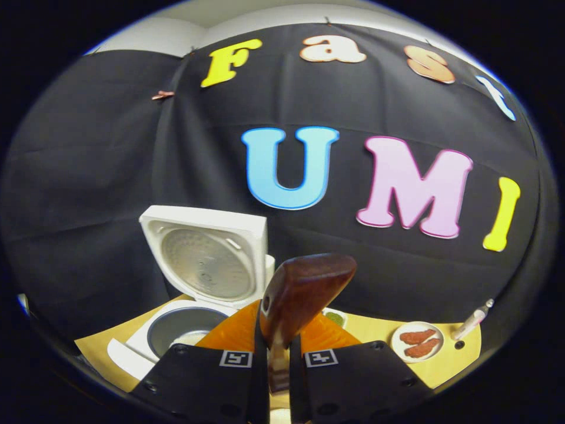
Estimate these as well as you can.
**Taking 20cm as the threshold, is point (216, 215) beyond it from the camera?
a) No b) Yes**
b)

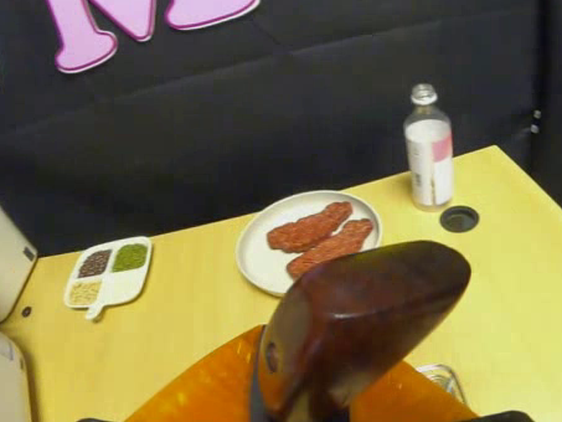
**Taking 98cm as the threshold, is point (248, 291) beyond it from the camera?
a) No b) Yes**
a)

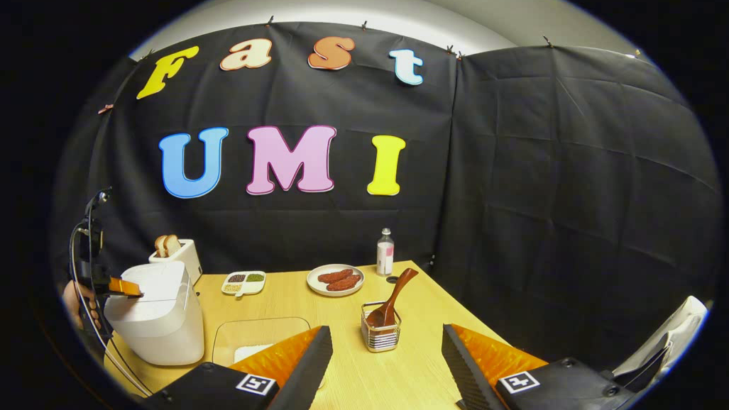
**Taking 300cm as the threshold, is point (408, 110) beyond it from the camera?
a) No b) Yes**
a)

